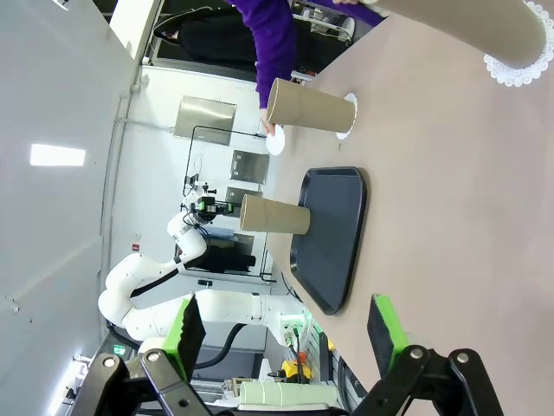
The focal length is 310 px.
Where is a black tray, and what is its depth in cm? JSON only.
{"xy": [333, 192], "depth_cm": 61.0}
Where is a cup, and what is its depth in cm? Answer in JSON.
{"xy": [266, 216], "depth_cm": 69.9}
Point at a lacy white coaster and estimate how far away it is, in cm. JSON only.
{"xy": [506, 75], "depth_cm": 22.3}
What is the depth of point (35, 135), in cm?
193.0
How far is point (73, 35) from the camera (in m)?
1.993
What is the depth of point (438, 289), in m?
0.300
